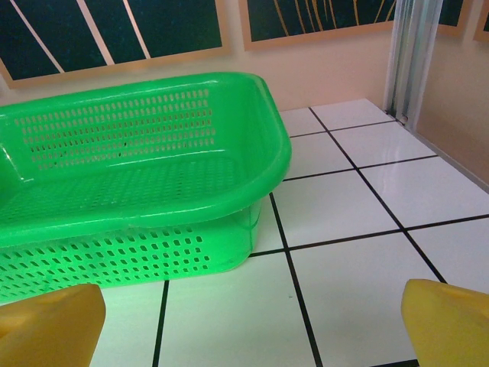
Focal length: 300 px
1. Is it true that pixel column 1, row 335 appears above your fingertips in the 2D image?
No
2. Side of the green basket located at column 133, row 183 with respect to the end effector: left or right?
Left
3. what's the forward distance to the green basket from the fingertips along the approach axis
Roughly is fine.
Roughly 25 cm
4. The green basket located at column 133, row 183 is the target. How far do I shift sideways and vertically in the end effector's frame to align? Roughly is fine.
Left: 14 cm / down: 8 cm
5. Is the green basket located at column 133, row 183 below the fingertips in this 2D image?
No
